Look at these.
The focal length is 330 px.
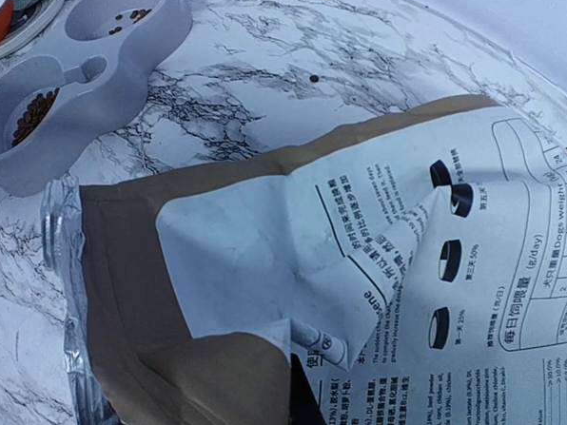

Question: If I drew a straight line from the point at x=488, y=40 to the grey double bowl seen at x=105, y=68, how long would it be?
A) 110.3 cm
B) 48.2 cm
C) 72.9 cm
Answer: B)

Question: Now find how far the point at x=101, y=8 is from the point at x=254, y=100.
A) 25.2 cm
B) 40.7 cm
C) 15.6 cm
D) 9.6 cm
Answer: A)

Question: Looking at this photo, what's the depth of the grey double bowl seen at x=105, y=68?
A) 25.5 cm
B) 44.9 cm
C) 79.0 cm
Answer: A)

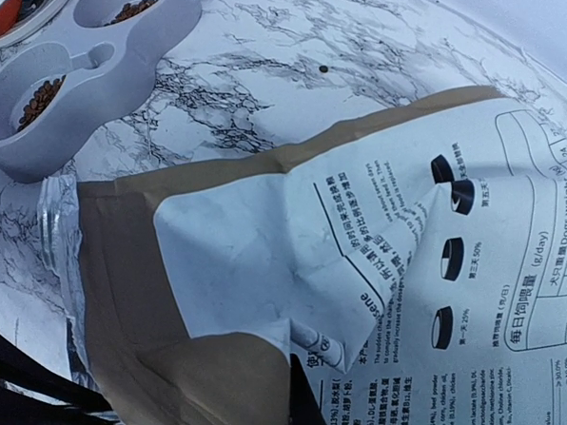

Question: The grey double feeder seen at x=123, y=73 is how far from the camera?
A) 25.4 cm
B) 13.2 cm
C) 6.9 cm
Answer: A)

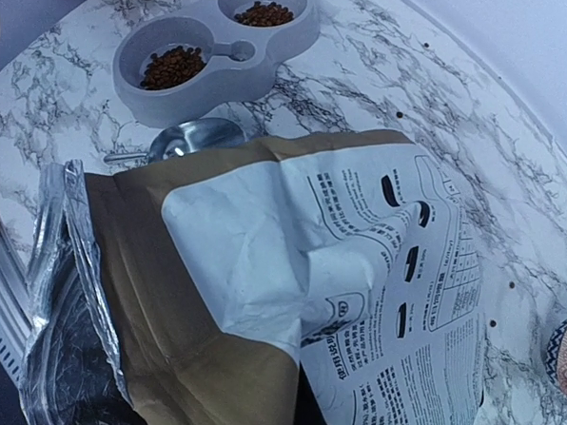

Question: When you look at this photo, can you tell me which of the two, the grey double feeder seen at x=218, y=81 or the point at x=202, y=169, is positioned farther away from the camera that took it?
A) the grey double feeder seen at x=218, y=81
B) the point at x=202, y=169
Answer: A)

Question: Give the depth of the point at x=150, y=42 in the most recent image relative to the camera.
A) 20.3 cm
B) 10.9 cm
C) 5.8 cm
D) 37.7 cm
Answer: D)

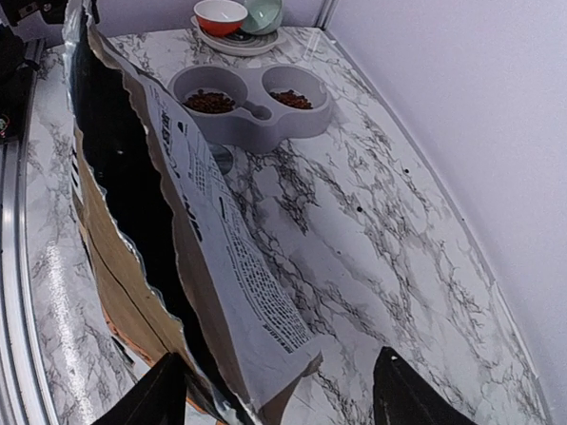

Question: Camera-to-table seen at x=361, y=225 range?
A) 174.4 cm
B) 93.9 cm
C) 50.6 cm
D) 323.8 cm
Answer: C)

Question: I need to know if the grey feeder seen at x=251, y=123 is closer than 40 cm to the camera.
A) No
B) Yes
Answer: A)

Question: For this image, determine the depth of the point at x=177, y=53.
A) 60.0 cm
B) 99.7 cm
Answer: A)

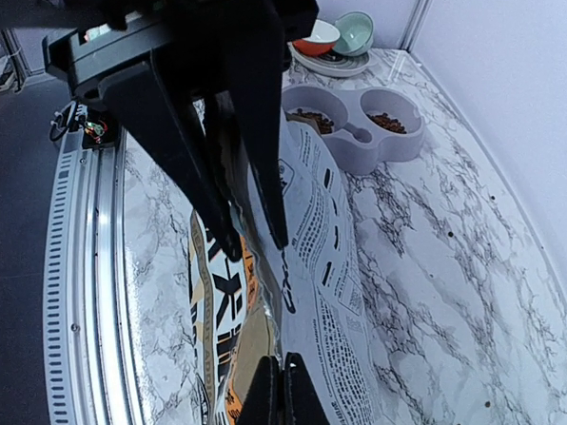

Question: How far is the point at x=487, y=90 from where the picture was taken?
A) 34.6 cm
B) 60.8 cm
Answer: B)

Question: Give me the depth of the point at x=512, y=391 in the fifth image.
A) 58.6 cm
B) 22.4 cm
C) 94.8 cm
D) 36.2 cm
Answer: D)

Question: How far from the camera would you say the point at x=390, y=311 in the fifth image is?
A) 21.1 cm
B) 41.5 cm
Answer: B)

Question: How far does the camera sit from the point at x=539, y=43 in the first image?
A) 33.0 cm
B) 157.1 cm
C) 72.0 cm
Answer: A)

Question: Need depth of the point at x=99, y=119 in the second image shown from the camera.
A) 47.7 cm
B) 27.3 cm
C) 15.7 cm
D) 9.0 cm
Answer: B)

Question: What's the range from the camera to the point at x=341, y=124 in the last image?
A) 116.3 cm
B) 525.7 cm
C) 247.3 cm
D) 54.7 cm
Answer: D)

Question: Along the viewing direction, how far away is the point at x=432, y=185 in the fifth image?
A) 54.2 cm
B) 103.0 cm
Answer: A)

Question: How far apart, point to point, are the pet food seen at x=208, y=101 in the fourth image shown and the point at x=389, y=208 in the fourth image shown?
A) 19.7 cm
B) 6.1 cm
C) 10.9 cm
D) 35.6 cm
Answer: D)

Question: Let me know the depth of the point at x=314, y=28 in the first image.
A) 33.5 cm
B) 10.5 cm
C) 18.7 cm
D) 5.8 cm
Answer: A)

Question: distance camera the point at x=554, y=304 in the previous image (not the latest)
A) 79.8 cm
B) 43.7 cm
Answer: B)

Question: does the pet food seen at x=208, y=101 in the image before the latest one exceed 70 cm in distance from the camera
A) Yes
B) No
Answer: B)

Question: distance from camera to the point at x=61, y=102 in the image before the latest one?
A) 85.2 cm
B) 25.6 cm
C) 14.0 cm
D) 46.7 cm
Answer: D)

